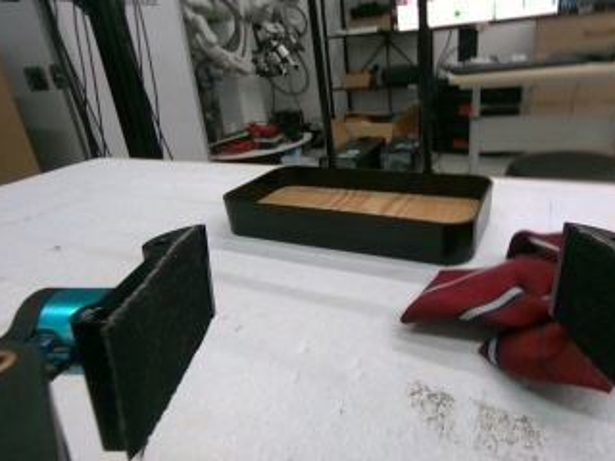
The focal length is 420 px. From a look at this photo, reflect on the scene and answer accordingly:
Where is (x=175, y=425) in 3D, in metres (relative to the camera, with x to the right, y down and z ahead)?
(-0.053, 0.079, 0.173)

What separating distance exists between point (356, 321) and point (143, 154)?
4.701 feet

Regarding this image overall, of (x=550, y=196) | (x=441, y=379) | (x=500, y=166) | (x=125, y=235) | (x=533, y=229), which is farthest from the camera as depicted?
(x=500, y=166)

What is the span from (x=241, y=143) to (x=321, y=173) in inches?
104.59

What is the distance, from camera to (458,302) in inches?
7.39

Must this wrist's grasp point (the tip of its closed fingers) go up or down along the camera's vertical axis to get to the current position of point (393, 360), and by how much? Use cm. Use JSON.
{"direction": "down", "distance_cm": 5.3}

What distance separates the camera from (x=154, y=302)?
7.4 centimetres

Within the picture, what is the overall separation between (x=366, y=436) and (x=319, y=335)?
6.5 centimetres

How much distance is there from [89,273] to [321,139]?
117.35 inches

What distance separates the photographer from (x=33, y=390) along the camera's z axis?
0.05 m

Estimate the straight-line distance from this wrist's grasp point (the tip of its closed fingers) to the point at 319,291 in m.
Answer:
0.14

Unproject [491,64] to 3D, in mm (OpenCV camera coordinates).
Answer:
(621, -563, 1364)

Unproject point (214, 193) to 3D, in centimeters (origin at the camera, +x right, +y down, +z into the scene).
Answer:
(-9.8, -4.0, 45.3)

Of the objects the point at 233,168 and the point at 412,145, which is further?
the point at 412,145

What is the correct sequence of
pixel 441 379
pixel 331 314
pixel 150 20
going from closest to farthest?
pixel 441 379 → pixel 331 314 → pixel 150 20

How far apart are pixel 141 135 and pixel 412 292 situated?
1.41 m

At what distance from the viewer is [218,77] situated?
2.92 meters

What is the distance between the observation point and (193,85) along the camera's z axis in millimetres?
2524

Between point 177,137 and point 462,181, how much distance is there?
238.1 cm

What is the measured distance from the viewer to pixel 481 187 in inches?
12.43

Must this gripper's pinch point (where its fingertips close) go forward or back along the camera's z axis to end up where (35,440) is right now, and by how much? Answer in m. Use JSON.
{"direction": "back", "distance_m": 0.065}

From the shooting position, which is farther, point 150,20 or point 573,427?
point 150,20

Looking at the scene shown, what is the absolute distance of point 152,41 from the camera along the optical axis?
88.65 inches

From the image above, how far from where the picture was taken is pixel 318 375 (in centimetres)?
18.7

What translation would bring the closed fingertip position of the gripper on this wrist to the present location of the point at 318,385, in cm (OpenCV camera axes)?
(-1.2, 6.1, 7.0)

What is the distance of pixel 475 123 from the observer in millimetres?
1681

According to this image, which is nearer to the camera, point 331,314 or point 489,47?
point 331,314
